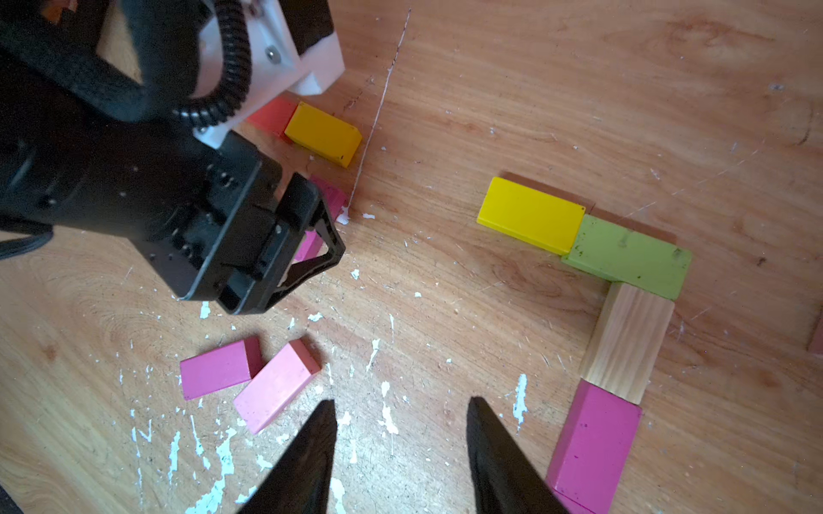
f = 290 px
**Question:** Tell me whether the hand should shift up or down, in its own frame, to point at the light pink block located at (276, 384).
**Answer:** down

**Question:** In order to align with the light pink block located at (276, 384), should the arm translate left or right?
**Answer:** left

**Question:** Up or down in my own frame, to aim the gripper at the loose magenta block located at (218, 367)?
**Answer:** down

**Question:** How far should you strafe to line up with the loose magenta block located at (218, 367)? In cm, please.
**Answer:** 14.6 centimetres left

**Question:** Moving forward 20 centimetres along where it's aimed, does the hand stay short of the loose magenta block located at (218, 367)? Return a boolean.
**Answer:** false

